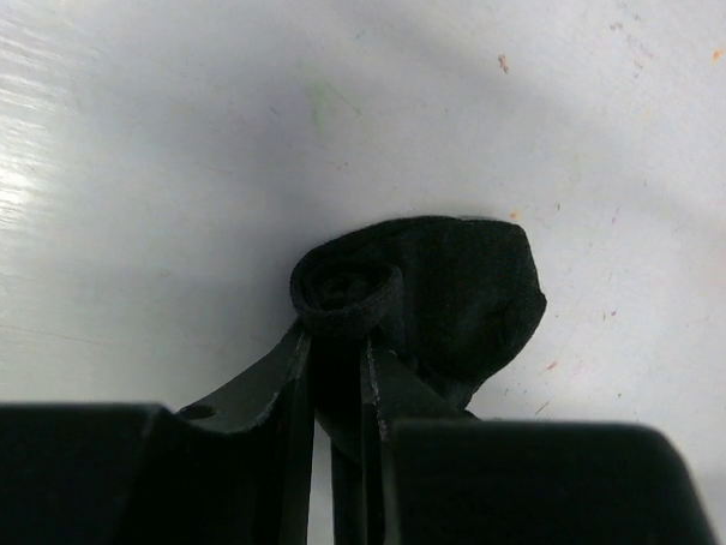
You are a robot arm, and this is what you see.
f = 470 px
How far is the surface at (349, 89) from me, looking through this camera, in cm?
about 14 cm

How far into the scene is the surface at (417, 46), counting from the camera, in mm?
about 138 mm

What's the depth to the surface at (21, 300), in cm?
about 12 cm

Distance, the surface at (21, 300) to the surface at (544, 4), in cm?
about 18 cm

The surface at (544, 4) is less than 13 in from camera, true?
yes

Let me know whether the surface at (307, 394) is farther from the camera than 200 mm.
no

